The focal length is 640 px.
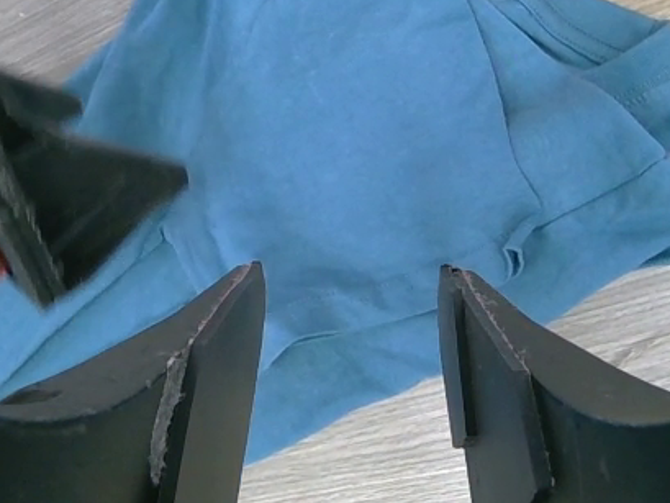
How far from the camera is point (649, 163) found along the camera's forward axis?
247 mm

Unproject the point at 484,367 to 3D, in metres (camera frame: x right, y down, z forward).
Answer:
(0.025, 0.019, 0.108)

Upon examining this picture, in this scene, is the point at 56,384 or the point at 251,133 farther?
the point at 251,133

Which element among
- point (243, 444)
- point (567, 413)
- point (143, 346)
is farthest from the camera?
point (243, 444)

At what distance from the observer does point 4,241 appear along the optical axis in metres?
0.226

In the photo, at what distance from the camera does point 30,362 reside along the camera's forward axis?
391 millimetres

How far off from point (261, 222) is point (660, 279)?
0.194 metres

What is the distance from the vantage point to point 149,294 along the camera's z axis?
1.197ft

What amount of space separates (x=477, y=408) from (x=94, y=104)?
0.323m

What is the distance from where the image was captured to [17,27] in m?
0.407

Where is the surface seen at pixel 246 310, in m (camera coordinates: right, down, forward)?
(-0.018, 0.012, 0.131)

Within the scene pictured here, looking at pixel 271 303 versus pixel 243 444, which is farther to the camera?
pixel 271 303

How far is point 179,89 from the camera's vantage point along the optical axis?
361mm

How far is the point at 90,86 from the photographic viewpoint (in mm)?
378

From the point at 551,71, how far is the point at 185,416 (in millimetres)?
252

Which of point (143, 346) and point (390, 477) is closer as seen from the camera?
point (143, 346)

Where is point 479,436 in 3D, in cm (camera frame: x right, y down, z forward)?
(2.5, 3.2, 11.3)

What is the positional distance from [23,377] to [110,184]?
7.42 inches

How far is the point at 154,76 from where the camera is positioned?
0.366 m

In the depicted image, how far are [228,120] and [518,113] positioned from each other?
0.154 meters

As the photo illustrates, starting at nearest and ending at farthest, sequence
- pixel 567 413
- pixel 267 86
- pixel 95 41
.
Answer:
pixel 567 413
pixel 267 86
pixel 95 41

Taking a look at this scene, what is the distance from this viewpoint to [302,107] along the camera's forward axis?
0.333 metres

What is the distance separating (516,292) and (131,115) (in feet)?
0.773
